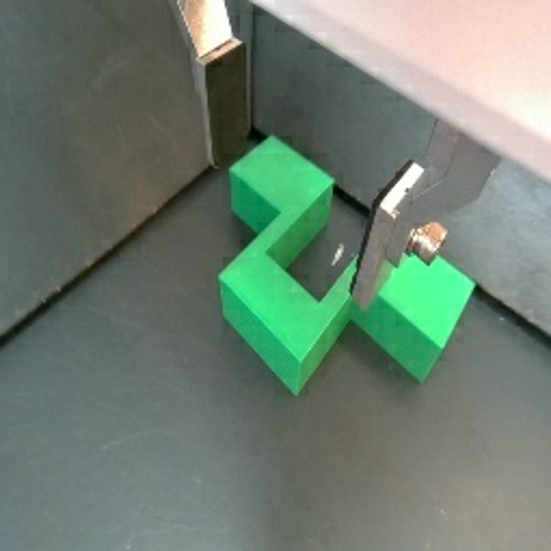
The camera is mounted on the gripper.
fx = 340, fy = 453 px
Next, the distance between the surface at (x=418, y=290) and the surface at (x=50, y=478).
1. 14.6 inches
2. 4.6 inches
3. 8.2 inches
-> 3
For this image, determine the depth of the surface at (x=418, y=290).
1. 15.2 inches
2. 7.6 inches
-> 2
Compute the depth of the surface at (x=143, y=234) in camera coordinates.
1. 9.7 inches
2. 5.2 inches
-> 1
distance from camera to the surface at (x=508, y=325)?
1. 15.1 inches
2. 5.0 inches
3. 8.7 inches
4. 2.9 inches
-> 3
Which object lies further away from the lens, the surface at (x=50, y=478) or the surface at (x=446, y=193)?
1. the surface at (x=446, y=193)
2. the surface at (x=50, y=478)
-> 2
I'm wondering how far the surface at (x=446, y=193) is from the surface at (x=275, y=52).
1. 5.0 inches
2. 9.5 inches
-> 2
